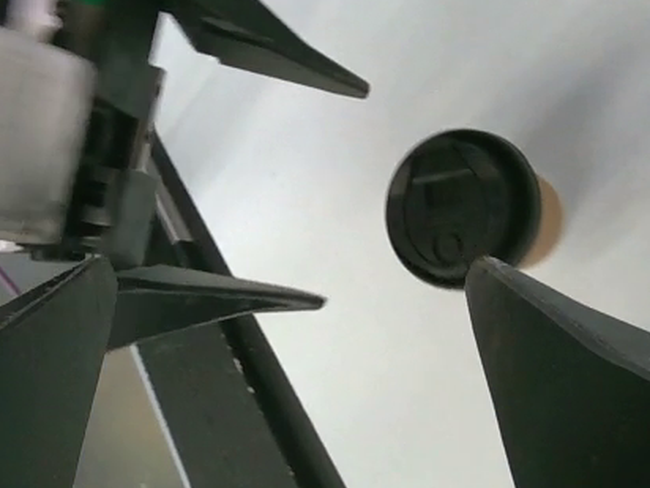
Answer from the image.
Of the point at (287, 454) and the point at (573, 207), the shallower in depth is the point at (573, 207).
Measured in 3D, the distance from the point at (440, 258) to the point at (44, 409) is 25cm.
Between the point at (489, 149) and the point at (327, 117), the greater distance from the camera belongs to the point at (327, 117).
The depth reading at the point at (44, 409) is 11cm.
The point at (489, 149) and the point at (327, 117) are 22cm apart.
